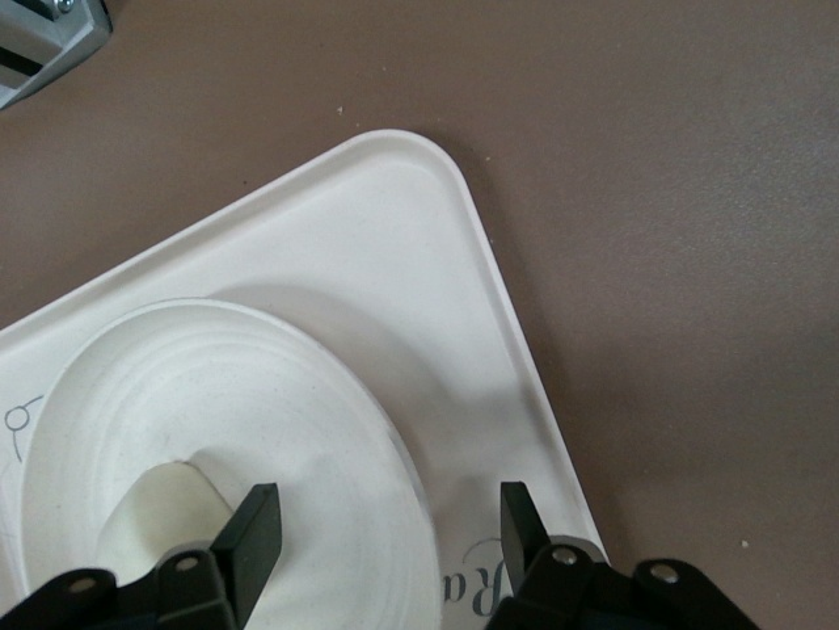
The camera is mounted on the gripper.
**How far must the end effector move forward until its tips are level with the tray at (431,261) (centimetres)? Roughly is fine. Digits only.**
3

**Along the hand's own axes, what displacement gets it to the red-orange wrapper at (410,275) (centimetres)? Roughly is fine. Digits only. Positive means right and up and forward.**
Red-orange wrapper not found.

